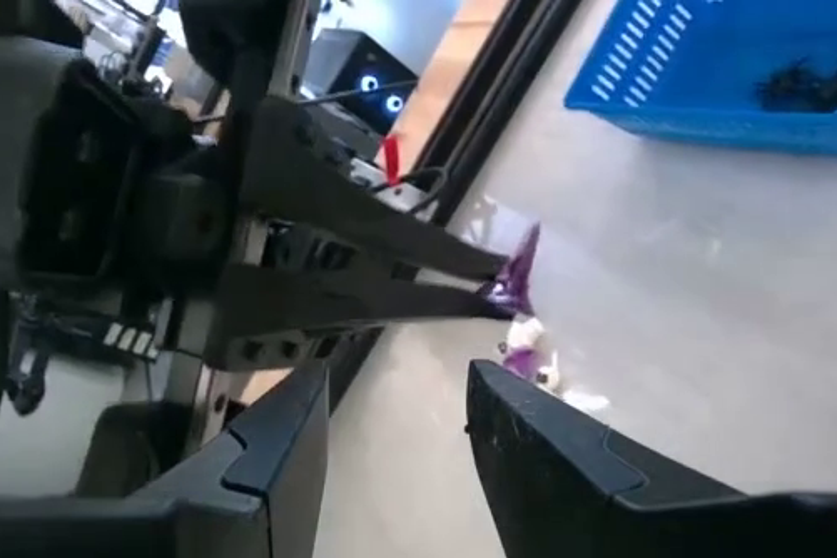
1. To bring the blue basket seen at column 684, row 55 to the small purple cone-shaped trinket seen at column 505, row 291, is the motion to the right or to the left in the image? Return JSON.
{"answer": "left"}
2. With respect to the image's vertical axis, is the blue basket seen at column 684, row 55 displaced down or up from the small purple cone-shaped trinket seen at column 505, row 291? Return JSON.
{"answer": "up"}
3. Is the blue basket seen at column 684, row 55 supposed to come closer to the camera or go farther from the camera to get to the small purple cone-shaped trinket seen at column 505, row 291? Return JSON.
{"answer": "closer"}
